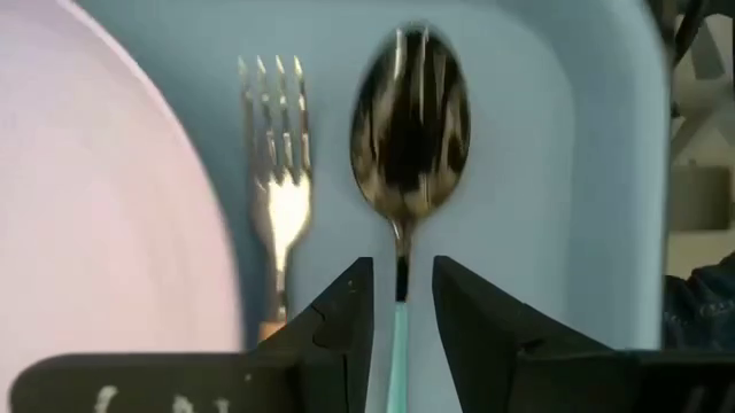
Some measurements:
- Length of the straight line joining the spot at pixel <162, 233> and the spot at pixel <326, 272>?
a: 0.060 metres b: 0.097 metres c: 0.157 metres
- a
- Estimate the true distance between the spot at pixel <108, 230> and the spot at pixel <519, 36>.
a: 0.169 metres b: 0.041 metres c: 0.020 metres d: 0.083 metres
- a
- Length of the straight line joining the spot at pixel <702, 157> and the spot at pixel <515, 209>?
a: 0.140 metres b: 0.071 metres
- b
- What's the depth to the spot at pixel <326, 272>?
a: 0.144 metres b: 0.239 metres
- a
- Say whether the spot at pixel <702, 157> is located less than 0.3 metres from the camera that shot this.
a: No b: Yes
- b
